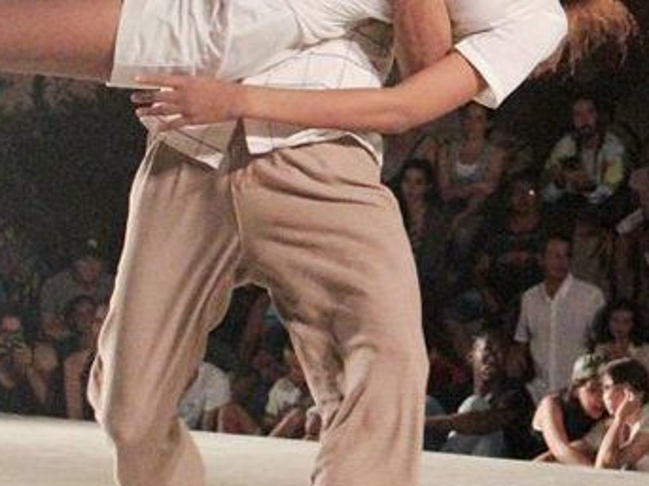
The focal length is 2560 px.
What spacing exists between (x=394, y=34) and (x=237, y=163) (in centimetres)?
23

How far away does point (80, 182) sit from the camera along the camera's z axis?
978cm

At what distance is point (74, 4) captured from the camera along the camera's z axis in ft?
9.66

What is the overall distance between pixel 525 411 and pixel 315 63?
4.23 m

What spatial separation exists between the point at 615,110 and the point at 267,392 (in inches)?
85.9

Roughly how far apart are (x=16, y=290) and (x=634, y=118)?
2.36 meters

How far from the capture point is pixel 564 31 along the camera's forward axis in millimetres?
2923

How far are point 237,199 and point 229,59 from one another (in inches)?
6.6

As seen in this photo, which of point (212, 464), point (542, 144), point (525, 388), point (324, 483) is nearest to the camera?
point (324, 483)

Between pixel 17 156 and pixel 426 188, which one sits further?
pixel 17 156

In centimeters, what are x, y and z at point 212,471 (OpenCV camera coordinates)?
(-24, 50, 565)

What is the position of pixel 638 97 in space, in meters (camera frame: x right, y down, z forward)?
(1.17, -0.54, 9.51)

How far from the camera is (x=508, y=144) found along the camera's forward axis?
796 centimetres

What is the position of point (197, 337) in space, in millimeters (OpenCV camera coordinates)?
(-148, 111, 3026)

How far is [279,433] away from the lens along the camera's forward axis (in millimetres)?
7275

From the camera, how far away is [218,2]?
2.85 meters

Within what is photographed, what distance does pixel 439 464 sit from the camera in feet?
19.7

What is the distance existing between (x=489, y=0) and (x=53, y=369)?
5539mm

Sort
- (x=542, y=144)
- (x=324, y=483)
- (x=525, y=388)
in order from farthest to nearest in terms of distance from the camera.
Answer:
(x=542, y=144), (x=525, y=388), (x=324, y=483)

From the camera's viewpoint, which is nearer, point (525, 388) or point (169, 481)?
point (169, 481)

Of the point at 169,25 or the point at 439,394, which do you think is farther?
the point at 439,394

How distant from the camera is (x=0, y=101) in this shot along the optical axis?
9.87 metres

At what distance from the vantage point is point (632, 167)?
781 cm
